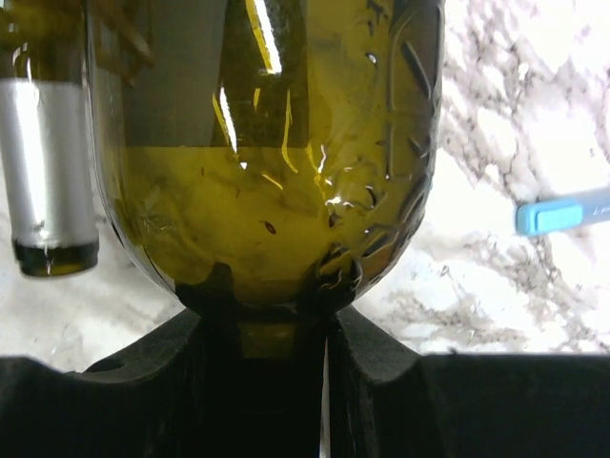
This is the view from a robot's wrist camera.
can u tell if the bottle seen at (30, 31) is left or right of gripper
Left
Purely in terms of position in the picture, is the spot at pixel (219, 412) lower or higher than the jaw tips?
Lower
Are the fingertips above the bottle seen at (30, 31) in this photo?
No
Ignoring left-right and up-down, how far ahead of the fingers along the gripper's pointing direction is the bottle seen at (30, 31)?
5.5 centimeters
